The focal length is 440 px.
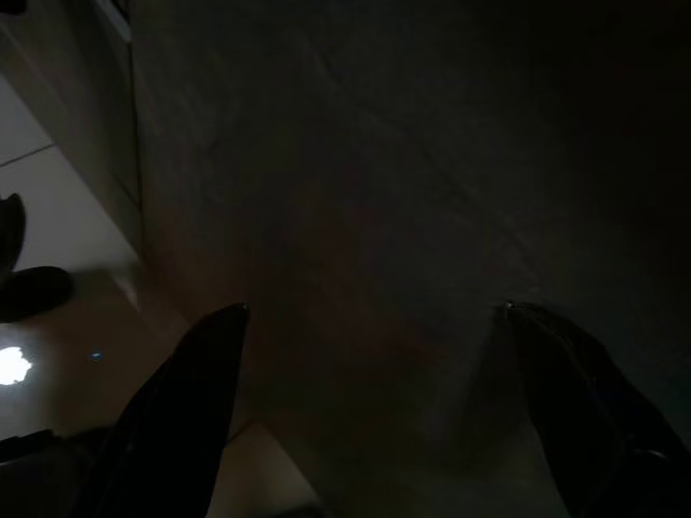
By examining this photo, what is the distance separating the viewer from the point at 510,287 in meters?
0.119

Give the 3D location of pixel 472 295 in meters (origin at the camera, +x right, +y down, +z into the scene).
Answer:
(0.038, 0.011, 0.131)

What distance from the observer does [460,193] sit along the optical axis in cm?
11.5

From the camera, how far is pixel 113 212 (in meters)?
0.627

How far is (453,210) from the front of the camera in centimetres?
12.0

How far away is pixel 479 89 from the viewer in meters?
0.095

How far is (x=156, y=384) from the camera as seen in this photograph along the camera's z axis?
77mm

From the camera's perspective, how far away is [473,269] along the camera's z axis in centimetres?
12.5

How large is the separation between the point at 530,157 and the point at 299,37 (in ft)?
0.251

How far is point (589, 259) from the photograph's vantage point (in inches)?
3.97

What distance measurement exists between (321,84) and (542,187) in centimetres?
7.1

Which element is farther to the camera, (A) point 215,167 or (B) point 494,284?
(A) point 215,167

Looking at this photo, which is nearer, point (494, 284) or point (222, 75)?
point (494, 284)

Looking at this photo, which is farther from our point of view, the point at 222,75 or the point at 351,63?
the point at 222,75

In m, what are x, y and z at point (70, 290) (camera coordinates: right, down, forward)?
(-0.419, 0.048, 0.666)

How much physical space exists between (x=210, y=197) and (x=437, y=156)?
197mm

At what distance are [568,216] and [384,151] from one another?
0.053 m

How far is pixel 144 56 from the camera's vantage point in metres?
0.243

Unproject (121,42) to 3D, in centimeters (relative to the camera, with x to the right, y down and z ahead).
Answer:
(-13.3, -12.8, 25.7)

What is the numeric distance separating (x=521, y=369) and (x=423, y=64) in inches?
2.96

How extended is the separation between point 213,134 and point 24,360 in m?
0.593
